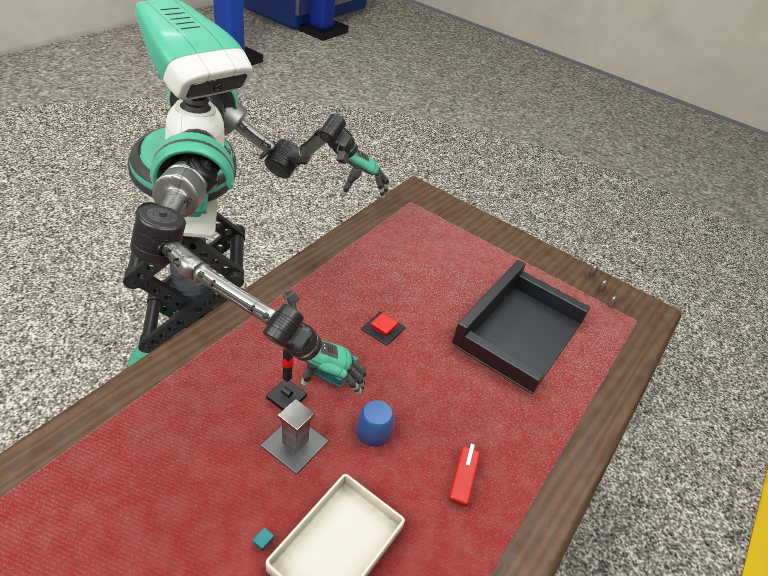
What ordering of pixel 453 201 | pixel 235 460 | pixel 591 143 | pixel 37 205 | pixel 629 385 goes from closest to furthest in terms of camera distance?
pixel 235 460 < pixel 629 385 < pixel 453 201 < pixel 37 205 < pixel 591 143

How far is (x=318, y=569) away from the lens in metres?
1.119

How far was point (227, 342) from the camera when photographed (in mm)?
1498

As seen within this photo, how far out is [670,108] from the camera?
16.933ft

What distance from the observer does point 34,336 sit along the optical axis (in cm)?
248.3

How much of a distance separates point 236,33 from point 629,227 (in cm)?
320.5

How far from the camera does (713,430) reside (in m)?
2.600

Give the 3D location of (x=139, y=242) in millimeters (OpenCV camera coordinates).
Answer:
(-476, -89, 1141)

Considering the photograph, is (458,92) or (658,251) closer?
(658,251)

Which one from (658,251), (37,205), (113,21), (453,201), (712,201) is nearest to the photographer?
(453,201)

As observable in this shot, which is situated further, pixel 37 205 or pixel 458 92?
pixel 458 92

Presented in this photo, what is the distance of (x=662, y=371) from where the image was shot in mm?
2821

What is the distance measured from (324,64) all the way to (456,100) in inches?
45.03

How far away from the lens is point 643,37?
526.3cm

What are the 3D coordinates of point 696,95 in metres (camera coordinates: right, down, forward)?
(2.794, -1.721, 5.245)

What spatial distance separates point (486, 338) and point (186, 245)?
34.98 inches

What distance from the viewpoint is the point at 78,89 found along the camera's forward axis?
4036mm

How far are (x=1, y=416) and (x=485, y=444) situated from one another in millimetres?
1865

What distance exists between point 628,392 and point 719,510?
1.167 meters

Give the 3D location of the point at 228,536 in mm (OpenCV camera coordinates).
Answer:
(-304, 486, 1147)

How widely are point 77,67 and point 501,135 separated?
3140 millimetres

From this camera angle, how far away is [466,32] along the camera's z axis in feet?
19.281

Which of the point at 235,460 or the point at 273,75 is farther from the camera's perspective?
the point at 273,75
